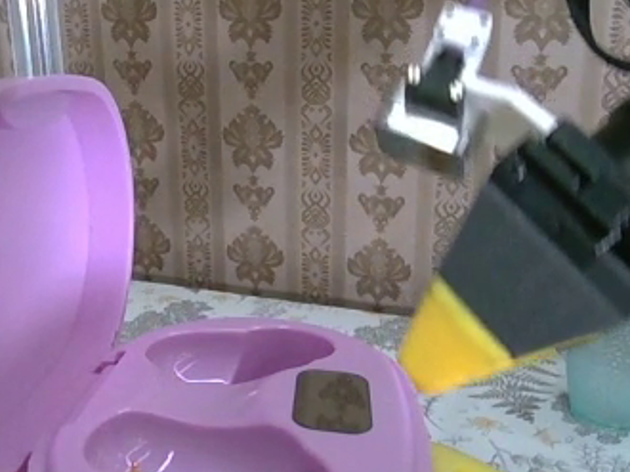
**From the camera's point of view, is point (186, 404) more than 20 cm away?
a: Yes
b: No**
b: No

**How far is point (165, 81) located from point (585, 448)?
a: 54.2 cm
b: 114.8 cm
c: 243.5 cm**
a: 54.2 cm

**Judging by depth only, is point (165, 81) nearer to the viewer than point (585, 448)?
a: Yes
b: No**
b: No

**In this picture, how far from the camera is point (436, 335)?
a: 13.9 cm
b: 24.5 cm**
b: 24.5 cm

